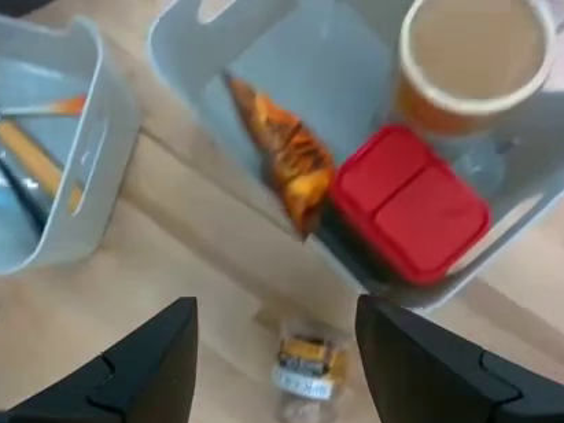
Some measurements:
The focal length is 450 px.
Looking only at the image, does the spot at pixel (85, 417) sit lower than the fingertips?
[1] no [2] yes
[2]
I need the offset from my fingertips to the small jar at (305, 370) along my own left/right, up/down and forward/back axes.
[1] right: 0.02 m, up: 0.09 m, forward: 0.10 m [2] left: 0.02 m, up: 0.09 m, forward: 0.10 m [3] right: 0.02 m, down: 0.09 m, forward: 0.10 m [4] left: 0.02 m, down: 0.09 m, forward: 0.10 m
[3]
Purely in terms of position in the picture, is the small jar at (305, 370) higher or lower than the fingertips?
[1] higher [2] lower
[2]
